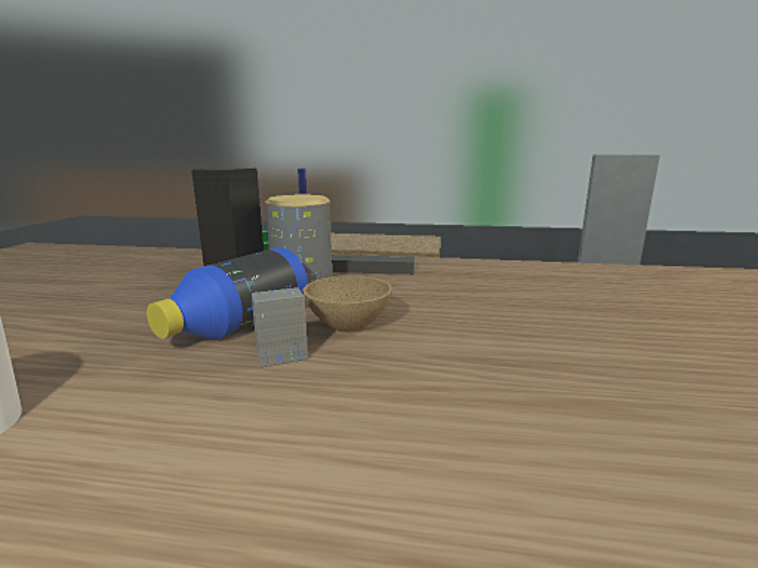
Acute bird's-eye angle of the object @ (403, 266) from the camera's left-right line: 7 degrees
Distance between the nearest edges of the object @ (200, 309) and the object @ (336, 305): 0.5 in
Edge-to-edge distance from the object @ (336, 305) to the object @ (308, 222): 2.3 in
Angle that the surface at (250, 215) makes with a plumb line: 0 degrees
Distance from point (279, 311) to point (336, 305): 2.2 in
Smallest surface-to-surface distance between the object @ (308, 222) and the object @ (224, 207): 0.3 in
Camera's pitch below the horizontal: 18 degrees
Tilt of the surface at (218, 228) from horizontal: 90 degrees
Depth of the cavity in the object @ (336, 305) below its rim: 1.2 in
